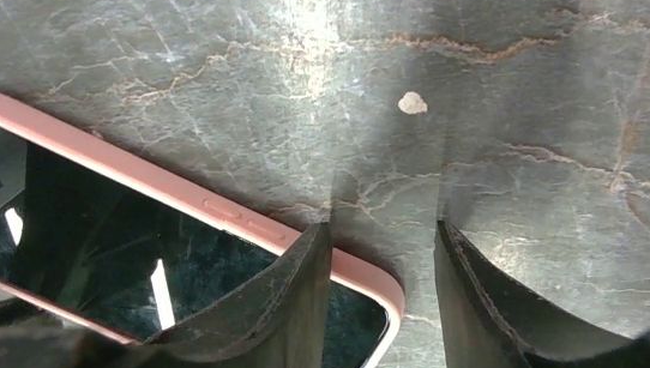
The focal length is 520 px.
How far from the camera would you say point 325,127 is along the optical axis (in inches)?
5.56

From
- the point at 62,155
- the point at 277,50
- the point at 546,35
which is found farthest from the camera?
the point at 62,155

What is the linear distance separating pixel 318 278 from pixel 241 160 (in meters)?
0.05

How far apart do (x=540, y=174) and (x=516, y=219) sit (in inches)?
0.63

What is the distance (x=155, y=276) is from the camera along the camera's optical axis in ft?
0.58

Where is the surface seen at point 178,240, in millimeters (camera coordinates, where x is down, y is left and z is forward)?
(17, 44, 166)

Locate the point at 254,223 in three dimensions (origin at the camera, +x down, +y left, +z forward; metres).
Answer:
(0.012, 0.021, 0.159)

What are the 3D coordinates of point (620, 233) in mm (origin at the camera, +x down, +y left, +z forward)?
(14, -80, 132)

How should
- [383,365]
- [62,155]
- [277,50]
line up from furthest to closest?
[383,365]
[62,155]
[277,50]

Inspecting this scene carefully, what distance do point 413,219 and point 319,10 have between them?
0.210 ft

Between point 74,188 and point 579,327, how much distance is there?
5.81 inches

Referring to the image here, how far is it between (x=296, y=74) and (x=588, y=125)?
0.07m

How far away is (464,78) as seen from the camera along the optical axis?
0.12 meters

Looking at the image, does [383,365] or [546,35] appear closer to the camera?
[546,35]

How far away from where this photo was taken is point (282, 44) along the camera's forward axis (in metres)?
0.13

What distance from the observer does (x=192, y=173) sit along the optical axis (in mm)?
164

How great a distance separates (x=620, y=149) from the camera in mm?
120

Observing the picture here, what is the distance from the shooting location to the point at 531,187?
0.13m

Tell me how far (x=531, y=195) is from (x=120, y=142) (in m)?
0.12

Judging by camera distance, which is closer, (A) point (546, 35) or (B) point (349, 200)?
(A) point (546, 35)

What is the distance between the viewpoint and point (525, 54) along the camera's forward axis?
0.12m

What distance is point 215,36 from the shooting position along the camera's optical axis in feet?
0.45

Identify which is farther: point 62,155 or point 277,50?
point 62,155
